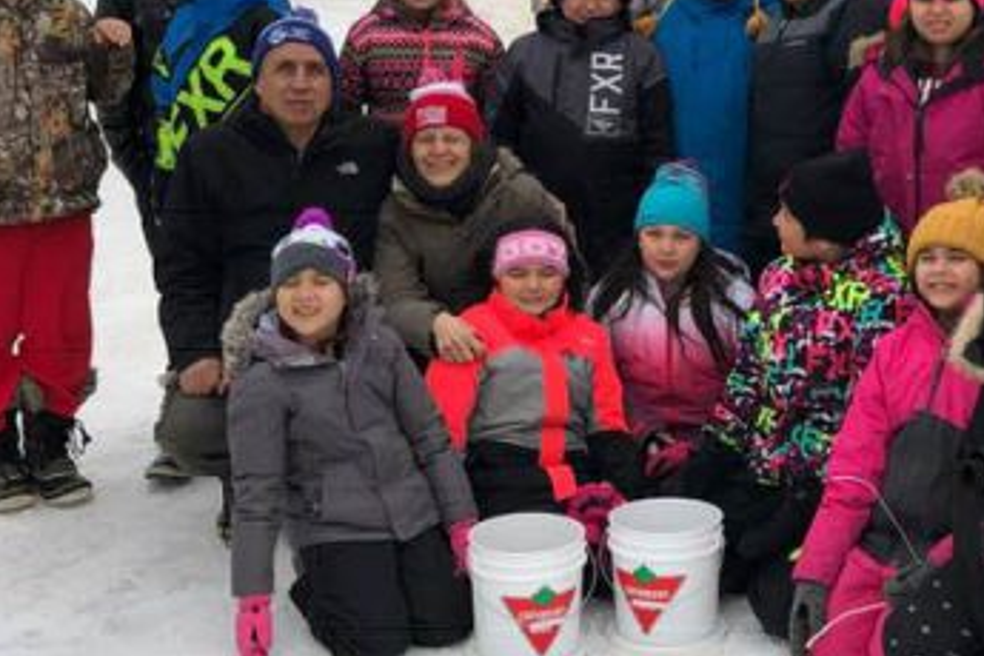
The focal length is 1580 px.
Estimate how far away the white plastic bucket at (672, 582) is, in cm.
360.2
